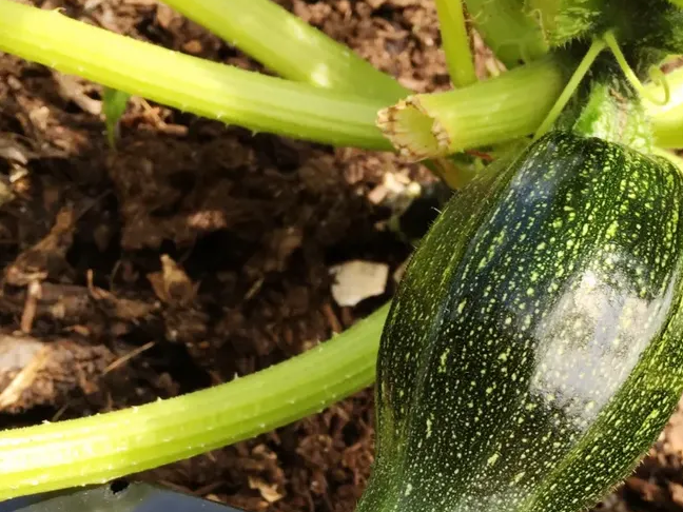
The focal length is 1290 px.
The plant stem @ x=474, y=113 and the zucchini fruit @ x=467, y=456 sit about 7 centimetres from each other.
The depth of the plant stem @ x=474, y=113 is 25 centimetres.
In this image, the depth of the zucchini fruit is roughly 23 centimetres.
